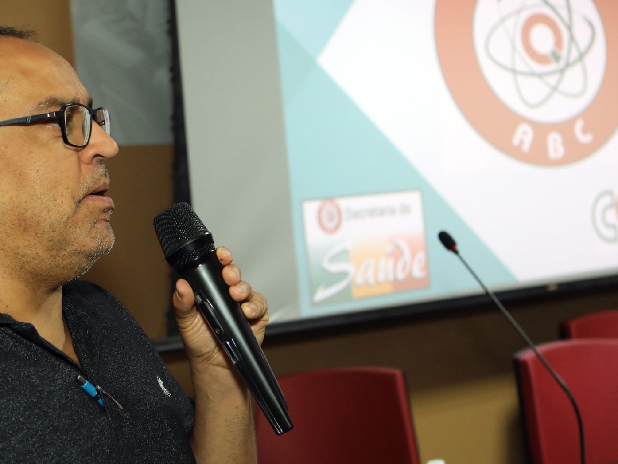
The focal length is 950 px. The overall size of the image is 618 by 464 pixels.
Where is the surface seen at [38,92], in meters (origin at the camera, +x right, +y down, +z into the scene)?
(-0.38, -0.20, 1.32)

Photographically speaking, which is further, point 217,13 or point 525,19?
point 525,19

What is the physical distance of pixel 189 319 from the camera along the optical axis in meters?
1.47

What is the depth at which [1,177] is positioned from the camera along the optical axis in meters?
1.29

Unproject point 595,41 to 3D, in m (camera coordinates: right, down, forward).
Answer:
(1.10, -0.73, 3.66)

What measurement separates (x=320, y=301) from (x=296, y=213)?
0.28 m

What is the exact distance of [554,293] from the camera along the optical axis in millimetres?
3417

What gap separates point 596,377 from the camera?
3.00 m

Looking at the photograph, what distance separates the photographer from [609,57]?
3699 millimetres

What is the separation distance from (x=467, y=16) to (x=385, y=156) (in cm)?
65

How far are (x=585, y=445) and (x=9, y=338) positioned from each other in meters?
2.11

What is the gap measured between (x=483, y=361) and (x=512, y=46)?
3.85 feet

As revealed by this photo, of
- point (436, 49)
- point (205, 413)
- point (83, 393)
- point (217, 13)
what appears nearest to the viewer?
point (83, 393)

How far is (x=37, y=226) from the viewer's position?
51.1 inches

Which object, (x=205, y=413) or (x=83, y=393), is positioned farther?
(x=205, y=413)

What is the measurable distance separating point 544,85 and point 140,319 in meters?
1.73

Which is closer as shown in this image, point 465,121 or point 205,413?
point 205,413

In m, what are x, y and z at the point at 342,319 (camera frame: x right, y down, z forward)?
(0.10, 0.26, 2.92)

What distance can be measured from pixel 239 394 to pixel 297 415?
112 cm

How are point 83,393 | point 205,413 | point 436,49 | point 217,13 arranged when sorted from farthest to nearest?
1. point 436,49
2. point 217,13
3. point 205,413
4. point 83,393

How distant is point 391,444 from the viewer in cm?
264

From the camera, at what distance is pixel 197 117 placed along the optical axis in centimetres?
265

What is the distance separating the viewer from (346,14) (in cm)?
299
